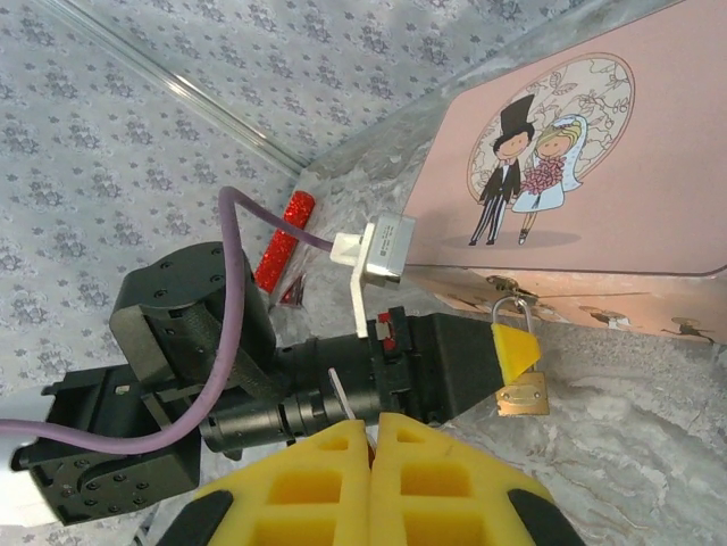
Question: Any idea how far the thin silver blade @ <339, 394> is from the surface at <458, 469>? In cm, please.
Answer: 17.1 centimetres

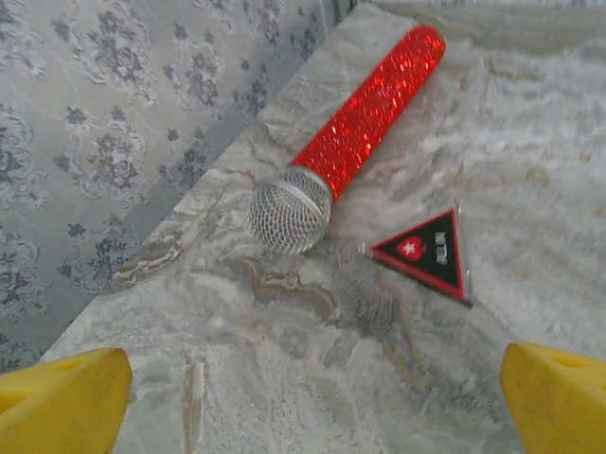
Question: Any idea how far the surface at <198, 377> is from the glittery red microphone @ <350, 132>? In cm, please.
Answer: 17.7 centimetres

